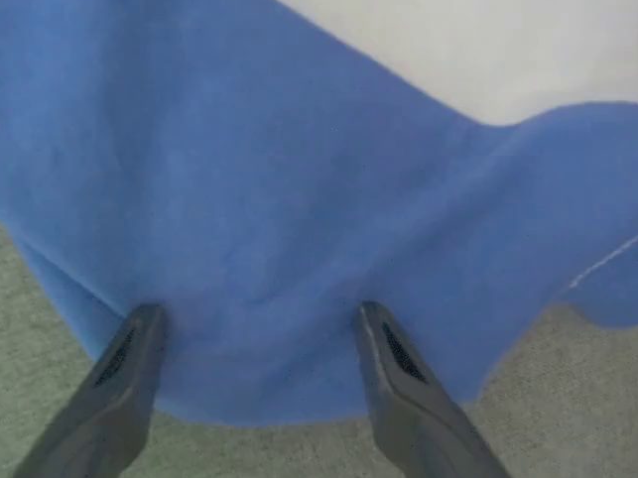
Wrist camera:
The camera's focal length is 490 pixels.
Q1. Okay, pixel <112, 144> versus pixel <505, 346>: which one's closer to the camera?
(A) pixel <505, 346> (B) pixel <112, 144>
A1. B

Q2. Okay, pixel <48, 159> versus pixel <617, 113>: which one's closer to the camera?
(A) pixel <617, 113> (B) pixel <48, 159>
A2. B

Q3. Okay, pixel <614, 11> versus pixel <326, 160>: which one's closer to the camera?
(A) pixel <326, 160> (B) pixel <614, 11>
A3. A

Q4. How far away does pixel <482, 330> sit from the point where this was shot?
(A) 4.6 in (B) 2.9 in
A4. A

